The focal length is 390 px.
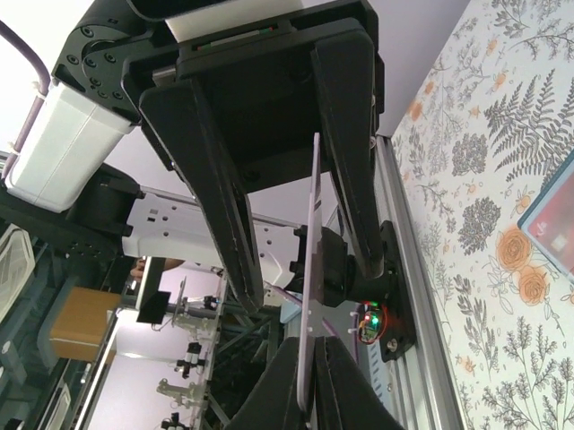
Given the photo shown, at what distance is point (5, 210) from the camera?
37.1 cm

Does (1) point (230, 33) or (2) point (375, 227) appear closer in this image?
(2) point (375, 227)

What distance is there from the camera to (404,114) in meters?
0.67

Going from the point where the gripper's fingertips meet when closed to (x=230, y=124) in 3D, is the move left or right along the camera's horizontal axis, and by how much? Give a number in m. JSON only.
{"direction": "left", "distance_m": 0.031}

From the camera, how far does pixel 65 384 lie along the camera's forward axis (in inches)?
169.36

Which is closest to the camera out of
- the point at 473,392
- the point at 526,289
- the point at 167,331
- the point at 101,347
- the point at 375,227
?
the point at 375,227

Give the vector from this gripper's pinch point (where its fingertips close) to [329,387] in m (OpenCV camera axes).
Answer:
(0.000, -0.005, -0.028)

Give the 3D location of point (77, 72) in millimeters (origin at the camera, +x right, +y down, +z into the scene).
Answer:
(-126, -87, 240)

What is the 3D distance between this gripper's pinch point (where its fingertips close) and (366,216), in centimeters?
4.2

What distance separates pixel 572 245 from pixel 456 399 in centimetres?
18.8

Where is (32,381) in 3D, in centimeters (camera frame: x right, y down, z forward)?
(-276.7, 181.7, 432.2)

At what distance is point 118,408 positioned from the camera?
11.008 feet

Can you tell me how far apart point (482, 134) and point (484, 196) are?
0.08 meters

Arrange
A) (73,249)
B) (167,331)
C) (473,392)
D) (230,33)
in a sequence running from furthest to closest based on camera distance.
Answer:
(167,331) > (73,249) > (473,392) > (230,33)

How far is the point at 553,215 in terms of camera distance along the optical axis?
27.3 cm

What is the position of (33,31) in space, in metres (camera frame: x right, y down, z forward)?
(-0.386, -0.280, 0.610)

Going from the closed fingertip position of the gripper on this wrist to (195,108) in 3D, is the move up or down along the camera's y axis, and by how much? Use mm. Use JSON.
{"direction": "up", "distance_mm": 70}

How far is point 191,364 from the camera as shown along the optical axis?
12.007ft

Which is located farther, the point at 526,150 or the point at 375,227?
the point at 526,150

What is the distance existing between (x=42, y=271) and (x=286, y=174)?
17.584 ft

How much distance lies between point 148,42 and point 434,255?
372 millimetres

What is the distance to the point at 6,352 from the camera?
410.3 cm

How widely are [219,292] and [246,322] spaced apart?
1.645 feet

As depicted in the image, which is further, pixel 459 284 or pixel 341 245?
pixel 341 245

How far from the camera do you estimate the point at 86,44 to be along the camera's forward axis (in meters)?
0.22

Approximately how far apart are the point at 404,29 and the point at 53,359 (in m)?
5.26

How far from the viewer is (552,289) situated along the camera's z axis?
0.28 m
